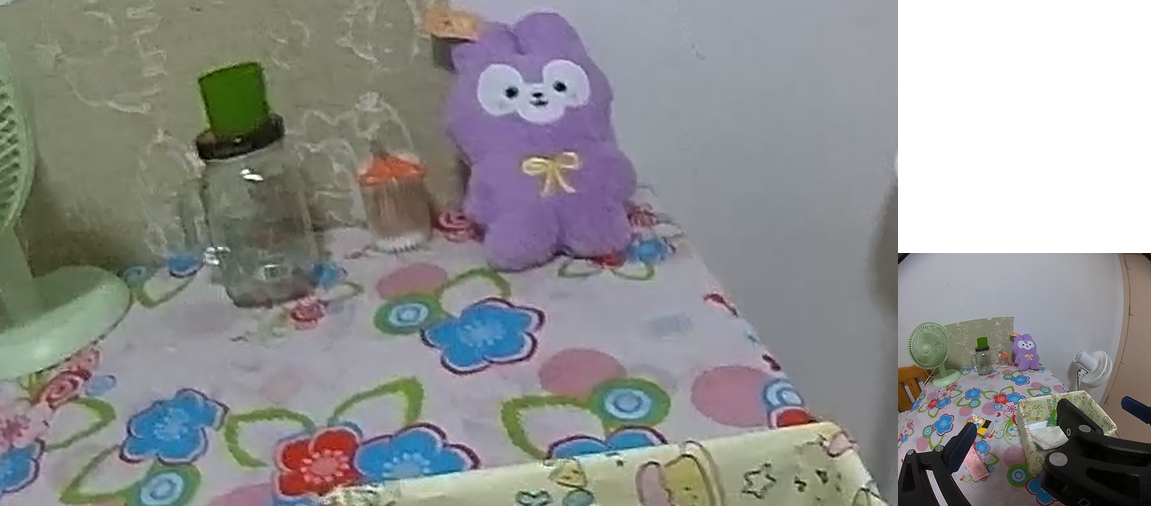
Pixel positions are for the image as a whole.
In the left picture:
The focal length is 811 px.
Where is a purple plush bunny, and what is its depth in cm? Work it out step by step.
Position in the image: (546, 148)
Opposite edges: (460, 162), (615, 128)
Apparent size = √((615 - 460)² + (162 - 128)²) = 159 px
True size ≈ 12.9 cm
Distance from the camera = focal length · true size / apparent size = 811 · 12.9 / 159 = 65.8 cm
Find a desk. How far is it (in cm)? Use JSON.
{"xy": [382, 358], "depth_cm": 55.0}
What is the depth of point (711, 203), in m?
0.801
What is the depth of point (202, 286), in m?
0.680
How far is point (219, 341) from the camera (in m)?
0.591
